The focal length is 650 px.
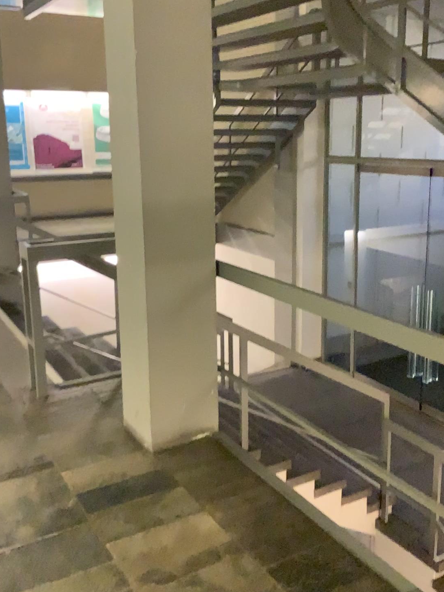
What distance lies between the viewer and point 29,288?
3.85m

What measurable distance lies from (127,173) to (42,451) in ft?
4.57

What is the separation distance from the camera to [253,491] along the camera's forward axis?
2802 mm

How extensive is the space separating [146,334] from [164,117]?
1013 millimetres

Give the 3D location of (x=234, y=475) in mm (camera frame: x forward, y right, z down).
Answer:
(2941, 58, 797)

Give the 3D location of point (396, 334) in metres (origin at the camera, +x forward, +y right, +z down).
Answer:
(2.13, 0.58, 0.13)

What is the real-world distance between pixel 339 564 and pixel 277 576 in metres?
0.23

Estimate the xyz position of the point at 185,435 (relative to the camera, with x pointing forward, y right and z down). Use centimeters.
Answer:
(327, -18, 69)

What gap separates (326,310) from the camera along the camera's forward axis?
245 cm

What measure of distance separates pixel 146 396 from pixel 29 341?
3.74ft

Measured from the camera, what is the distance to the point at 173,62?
9.30ft

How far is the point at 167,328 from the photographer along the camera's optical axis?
123 inches

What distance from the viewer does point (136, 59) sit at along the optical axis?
2.85 m

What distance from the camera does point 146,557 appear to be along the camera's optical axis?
2407mm

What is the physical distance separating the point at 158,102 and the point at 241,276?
0.87 meters

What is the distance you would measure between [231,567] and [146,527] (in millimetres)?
411

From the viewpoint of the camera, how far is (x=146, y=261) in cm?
305

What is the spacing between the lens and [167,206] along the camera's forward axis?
2.98m
